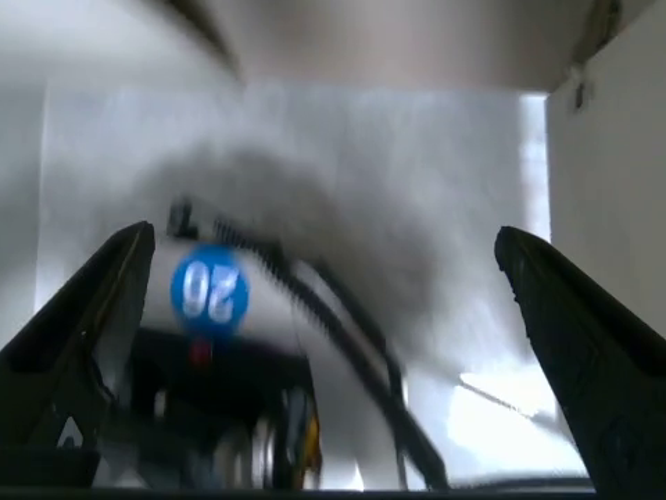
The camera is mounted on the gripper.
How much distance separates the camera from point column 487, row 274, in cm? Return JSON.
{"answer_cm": 69.4}
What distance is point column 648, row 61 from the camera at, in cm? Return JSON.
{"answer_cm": 35.5}
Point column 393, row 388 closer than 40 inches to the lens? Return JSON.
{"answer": true}
